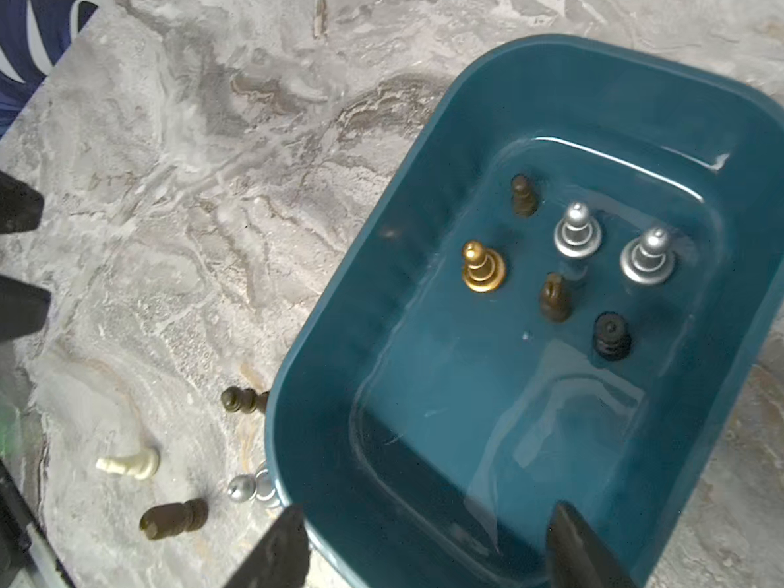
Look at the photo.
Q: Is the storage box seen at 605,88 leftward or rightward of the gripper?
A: The storage box seen at 605,88? right.
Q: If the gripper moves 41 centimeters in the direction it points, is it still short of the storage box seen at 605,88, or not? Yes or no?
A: no
